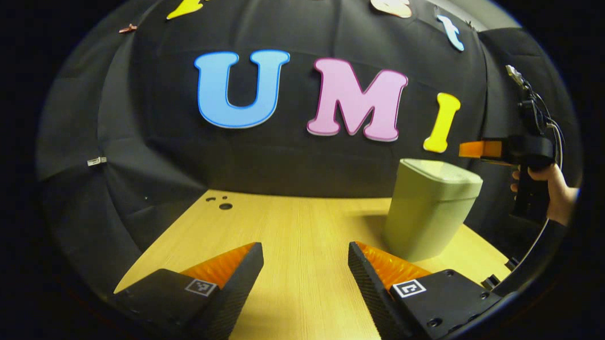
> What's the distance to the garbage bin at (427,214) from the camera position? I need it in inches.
Approx. 13.3 inches
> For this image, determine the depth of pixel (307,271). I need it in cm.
Approx. 39.1 centimeters
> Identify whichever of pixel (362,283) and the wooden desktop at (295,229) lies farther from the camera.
The wooden desktop at (295,229)
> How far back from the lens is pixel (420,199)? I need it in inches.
Approx. 14.1 inches
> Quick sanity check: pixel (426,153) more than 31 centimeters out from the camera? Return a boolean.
True
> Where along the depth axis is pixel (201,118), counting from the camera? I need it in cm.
Approx. 56.4 centimeters
